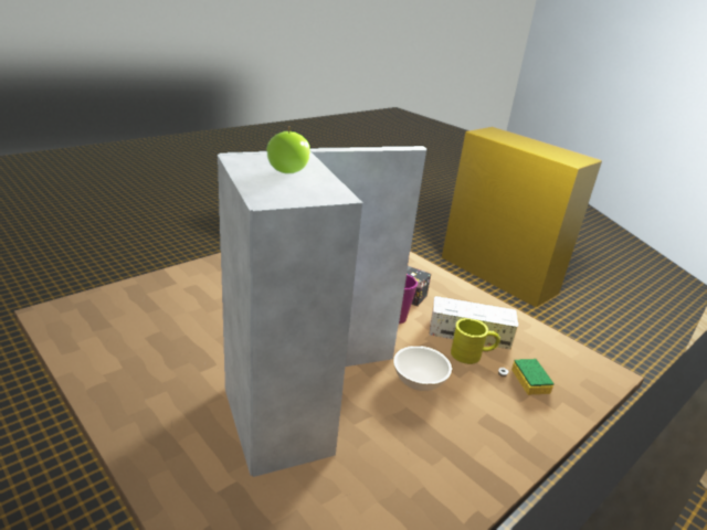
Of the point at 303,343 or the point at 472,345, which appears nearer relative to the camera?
the point at 303,343

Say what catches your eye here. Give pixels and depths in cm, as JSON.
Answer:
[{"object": "mug", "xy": [471, 345], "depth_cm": 124.3}, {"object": "box", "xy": [484, 315], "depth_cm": 132.7}, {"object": "sponge", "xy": [533, 377], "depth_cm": 120.0}, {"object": "bowl", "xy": [422, 368], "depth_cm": 122.8}]

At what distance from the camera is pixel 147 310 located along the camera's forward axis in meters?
1.339

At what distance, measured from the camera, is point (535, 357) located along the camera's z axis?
1.317 metres

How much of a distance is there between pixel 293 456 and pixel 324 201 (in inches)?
18.86

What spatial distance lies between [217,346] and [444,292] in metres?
0.660

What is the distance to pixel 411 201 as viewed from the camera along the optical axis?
41.73 inches

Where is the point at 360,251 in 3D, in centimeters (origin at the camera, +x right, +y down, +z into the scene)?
(1.4, -2.7, 107.7)

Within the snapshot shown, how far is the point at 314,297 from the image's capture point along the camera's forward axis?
803mm

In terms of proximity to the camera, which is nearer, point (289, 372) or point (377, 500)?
point (289, 372)

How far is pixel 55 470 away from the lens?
6.169 ft

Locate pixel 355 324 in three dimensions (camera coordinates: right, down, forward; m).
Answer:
(0.004, 0.127, 1.165)

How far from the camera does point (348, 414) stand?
3.583 ft

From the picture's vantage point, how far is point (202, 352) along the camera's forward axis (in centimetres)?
121.9

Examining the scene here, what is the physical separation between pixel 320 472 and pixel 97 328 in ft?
2.144

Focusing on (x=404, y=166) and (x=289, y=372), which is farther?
(x=404, y=166)

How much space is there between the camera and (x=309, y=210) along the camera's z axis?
2.391ft

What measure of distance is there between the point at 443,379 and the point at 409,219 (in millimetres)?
347
